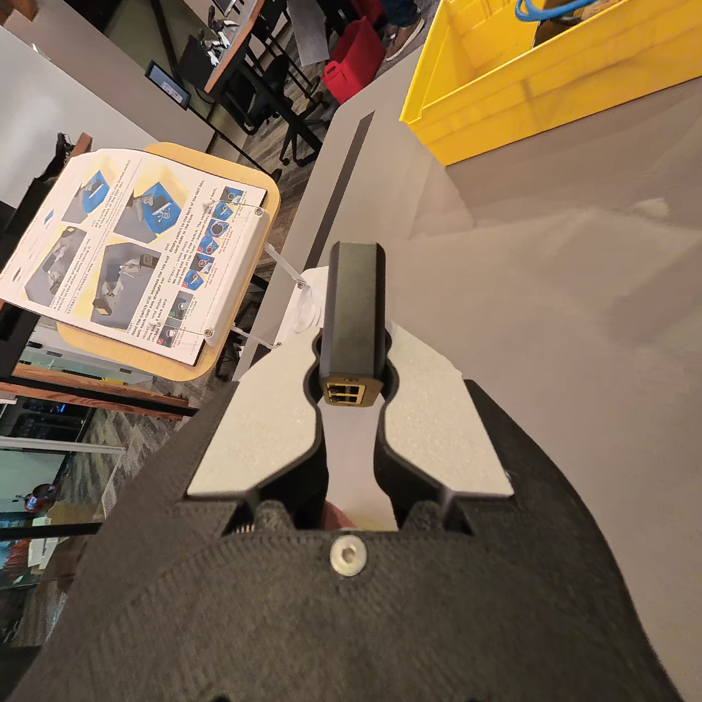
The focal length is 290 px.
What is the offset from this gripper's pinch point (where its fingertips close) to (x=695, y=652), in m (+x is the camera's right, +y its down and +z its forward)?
(0.205, 0.190, 0.033)

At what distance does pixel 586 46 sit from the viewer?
26.6 centimetres

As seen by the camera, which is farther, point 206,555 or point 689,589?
point 689,589

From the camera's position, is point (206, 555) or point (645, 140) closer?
point (206, 555)

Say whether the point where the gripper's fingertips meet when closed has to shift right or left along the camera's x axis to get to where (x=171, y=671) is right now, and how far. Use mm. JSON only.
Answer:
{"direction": "left", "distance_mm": 23}

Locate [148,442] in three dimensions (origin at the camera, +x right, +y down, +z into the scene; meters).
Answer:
(-2.079, 0.946, 3.031)

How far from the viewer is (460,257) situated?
0.382 metres

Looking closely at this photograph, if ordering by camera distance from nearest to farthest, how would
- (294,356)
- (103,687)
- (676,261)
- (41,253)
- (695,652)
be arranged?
1. (103,687)
2. (294,356)
3. (695,652)
4. (676,261)
5. (41,253)

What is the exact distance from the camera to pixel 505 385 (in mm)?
295

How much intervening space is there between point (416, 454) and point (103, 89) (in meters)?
7.579

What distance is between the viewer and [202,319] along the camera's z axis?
41.4 cm

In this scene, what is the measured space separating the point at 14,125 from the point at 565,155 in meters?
5.035

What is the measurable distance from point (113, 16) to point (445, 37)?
7.784m

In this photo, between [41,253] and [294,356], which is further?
[41,253]

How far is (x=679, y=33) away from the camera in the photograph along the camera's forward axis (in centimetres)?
24.3

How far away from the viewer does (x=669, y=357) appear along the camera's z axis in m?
0.225

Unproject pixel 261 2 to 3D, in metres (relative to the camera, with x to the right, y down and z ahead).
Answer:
(-0.500, -1.958, 1.654)

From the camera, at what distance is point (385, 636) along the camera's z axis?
0.041 m

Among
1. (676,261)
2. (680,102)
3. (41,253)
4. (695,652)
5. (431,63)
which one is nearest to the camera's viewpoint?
(695,652)

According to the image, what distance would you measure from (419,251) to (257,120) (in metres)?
2.911

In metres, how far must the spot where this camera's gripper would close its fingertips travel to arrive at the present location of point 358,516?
0.301

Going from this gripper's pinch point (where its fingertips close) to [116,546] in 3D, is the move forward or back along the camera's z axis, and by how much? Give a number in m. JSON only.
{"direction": "back", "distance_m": 0.089}

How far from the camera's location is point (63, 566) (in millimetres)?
2854

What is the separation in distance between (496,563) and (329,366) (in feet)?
0.197

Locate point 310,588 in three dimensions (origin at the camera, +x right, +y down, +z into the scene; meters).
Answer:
(-0.006, 0.037, 0.045)

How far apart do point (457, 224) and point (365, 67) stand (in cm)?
270.4

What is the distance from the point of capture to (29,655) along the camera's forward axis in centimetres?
71.7
